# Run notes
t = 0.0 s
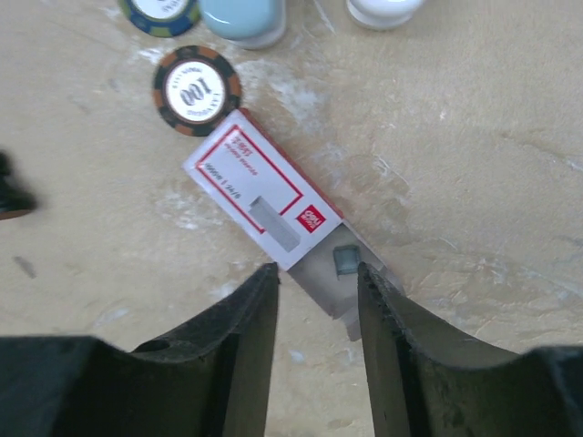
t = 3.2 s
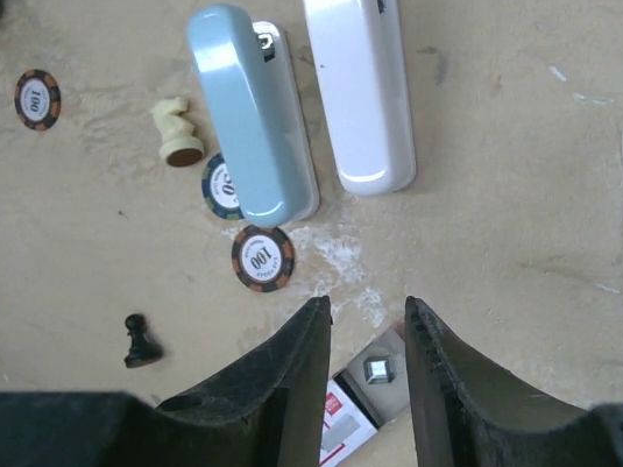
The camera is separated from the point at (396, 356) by 263 mm.
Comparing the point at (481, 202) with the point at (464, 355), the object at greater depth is the point at (481, 202).
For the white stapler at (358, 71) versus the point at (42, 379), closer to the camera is the white stapler at (358, 71).
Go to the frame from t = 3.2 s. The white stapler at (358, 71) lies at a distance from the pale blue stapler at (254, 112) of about 53 mm.
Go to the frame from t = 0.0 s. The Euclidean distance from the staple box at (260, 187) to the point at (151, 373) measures 134 mm.
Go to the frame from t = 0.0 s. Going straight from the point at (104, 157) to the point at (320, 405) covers 172 mm.
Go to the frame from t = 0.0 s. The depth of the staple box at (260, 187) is 177 mm.
